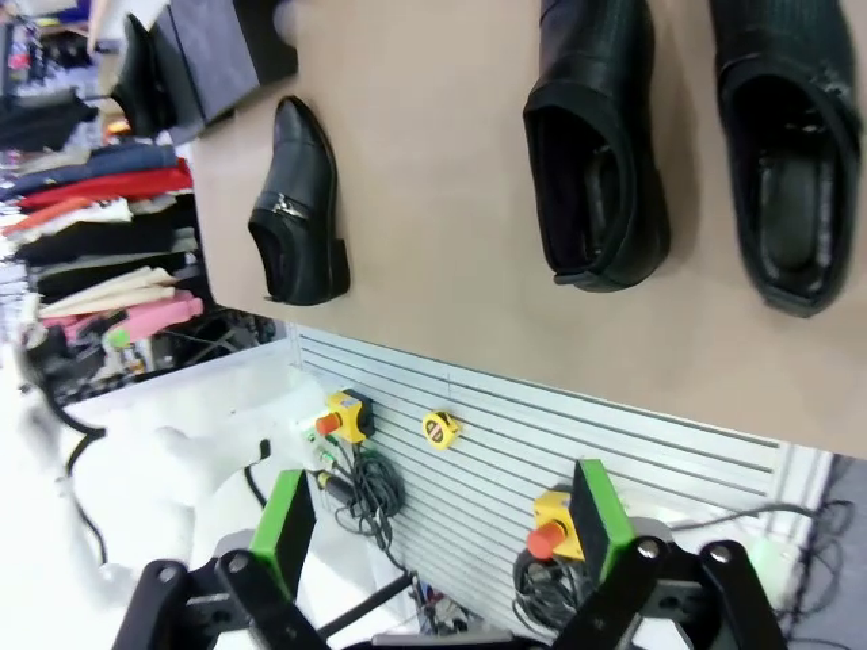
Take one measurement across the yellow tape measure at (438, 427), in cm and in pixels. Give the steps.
Actual span ≈ 6.2 cm
Edges: (426, 415), (453, 442)
Span in pixels = √((453 - 426)² + (442 - 415)²) = 38 px
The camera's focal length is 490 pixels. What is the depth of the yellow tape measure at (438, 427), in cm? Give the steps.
Distance = focal length · actual span / span in pixels = 490 · 6.2 / 38 = 79.9 cm
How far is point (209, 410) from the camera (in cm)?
192.8
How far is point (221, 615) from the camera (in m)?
0.089
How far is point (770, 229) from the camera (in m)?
0.195
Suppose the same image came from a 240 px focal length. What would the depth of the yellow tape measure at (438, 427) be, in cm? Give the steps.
Distance = focal length · actual span / span in pixels = 240 · 6.2 / 38 = 39.2 cm
